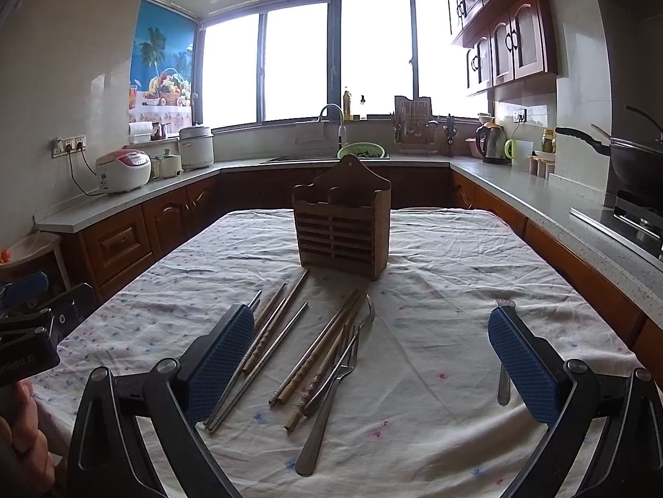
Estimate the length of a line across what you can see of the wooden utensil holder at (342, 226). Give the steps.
Actual span ≈ 19.0 cm
Edge pixels: (338, 270), (343, 156)
Span in pixels = √((343 − 338)² + (270 − 156)²) = 114 px
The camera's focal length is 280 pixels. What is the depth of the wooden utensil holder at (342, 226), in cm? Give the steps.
Distance = focal length × actual span ÷ span in pixels = 280 × 19.0 ÷ 114 = 46.7 cm
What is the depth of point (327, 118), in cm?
212.1
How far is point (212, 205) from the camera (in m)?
1.536
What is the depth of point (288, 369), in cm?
25.3
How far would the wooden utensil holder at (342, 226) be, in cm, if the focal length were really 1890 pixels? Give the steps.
Distance = focal length × actual span ÷ span in pixels = 1890 × 19.0 ÷ 114 = 315.0 cm
